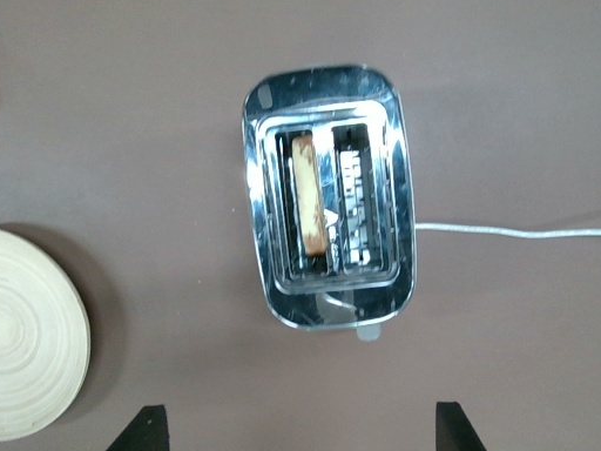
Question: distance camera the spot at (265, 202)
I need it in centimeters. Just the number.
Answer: 43.8

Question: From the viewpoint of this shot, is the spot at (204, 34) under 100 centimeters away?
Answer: Yes

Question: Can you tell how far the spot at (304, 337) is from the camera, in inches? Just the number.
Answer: 24.6

